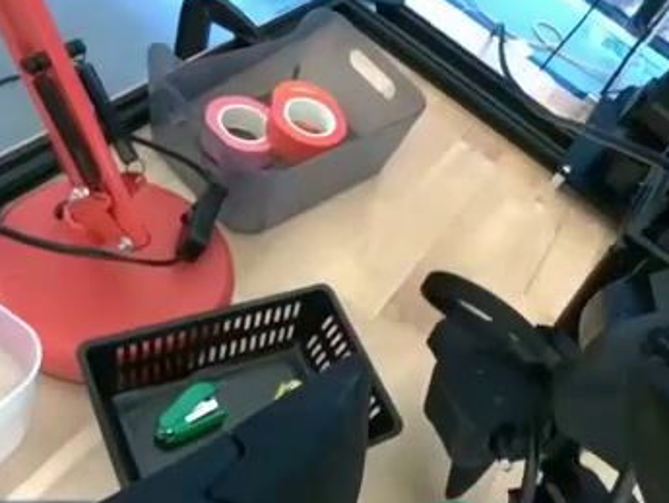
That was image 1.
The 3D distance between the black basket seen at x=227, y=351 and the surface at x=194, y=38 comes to 35.1 centimetres.
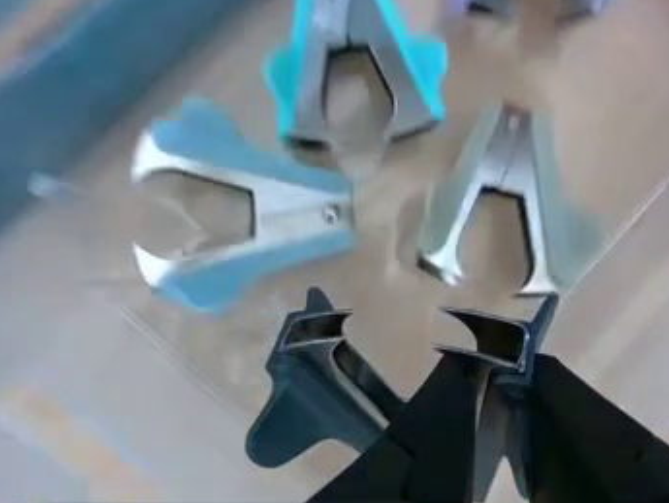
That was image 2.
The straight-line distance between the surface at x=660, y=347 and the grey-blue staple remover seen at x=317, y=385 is 11.8 centimetres.
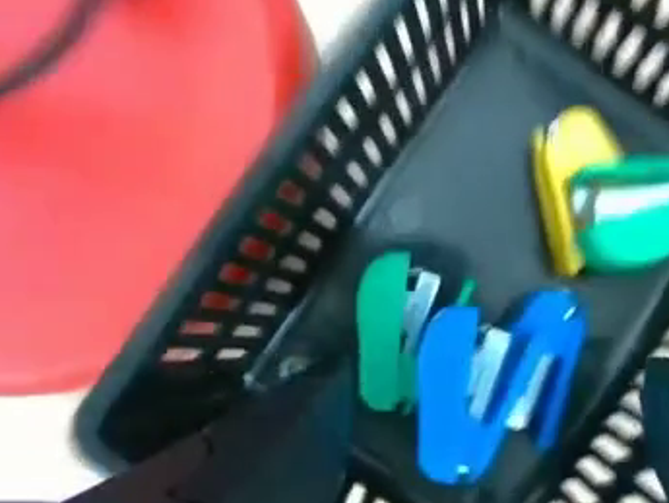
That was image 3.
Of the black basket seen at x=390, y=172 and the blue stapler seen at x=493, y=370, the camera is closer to the blue stapler.
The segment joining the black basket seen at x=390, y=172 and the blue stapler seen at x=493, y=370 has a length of 6.0 centimetres.
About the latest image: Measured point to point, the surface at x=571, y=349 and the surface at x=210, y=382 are 8.7 centimetres apart.
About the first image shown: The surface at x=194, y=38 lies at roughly 63.7 centimetres from the camera.
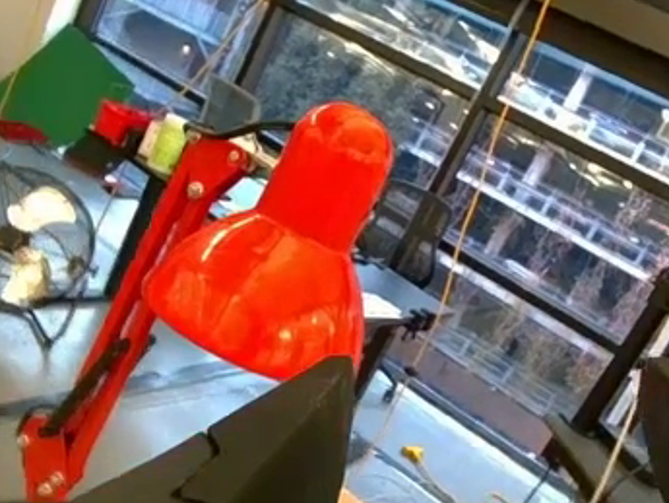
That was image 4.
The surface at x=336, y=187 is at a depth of 33.1 centimetres.
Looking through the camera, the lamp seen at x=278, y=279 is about 31.4 centimetres away.
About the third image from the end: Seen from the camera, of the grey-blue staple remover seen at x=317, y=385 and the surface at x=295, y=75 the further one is the surface at x=295, y=75.
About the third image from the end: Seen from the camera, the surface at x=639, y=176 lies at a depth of 18.8 centimetres.
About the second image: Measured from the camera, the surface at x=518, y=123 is 17.0 centimetres away.
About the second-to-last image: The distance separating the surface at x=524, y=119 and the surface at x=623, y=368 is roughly 7.2 centimetres.
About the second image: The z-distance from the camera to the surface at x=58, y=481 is 18.1 centimetres.
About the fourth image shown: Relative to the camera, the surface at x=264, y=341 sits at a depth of 30.4 centimetres.
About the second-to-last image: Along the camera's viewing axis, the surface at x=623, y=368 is 15.5 centimetres out.
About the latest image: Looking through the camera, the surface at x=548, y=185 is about 360.8 centimetres away.
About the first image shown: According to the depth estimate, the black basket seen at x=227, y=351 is 42.0 centimetres from the camera.
